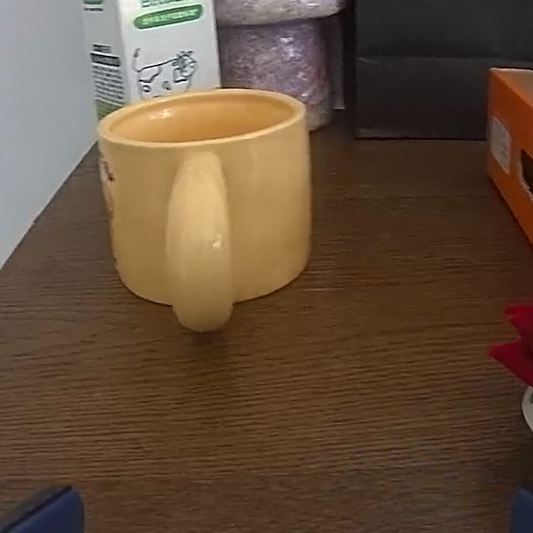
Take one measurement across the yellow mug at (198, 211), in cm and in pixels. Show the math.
Actual size ≈ 9.0 cm
Edge pixels: (110, 224), (309, 196)
Apparent size = √((309 − 110)² + (224 − 196)²) = 201 px
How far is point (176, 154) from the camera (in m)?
0.255
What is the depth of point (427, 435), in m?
0.224
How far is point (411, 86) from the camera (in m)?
0.489
